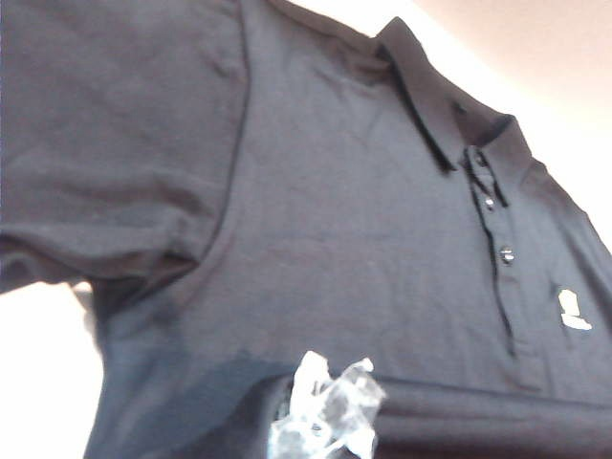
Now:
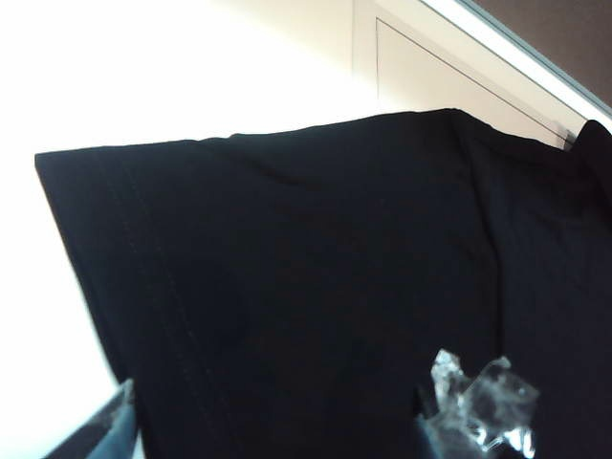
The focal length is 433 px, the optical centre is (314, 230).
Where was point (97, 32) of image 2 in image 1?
out of view
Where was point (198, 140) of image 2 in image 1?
out of view
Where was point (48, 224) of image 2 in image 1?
out of view
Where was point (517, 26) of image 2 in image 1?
out of view
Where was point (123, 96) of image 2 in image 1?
out of view
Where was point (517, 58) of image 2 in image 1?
out of view
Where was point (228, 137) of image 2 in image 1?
out of view
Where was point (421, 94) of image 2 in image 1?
out of view
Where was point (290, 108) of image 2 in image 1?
out of view
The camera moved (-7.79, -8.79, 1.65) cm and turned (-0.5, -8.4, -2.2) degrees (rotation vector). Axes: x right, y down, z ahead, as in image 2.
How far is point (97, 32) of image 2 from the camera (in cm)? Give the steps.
In image 1: out of view, so can't triangulate
Depth: about 14.0 cm
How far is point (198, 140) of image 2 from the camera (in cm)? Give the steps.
In image 1: out of view, so can't triangulate
Depth: about 14.6 cm
